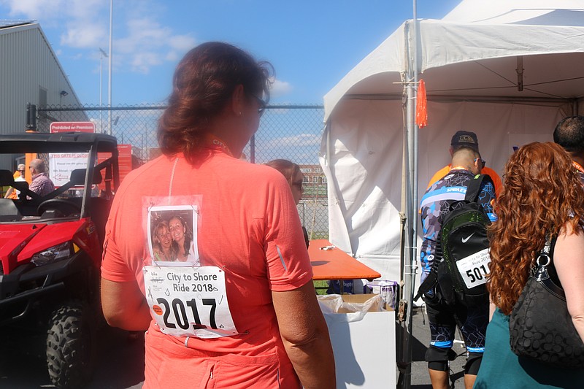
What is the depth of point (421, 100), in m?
3.324
